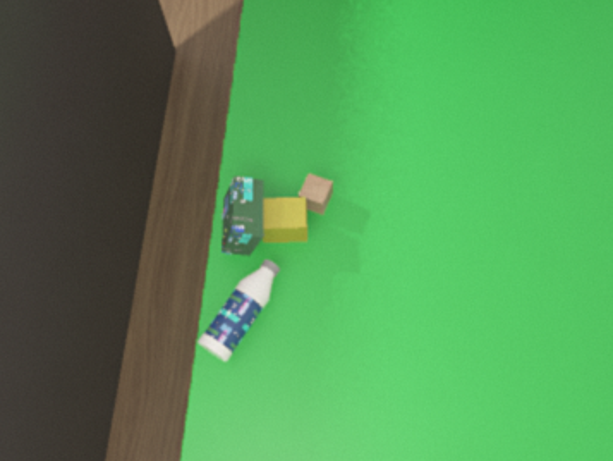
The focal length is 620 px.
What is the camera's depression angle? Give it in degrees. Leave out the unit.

66

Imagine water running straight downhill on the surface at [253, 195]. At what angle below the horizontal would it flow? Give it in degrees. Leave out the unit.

21

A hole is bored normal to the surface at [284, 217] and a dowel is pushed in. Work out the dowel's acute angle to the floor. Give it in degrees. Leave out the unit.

90

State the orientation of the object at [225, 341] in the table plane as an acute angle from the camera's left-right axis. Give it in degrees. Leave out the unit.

58

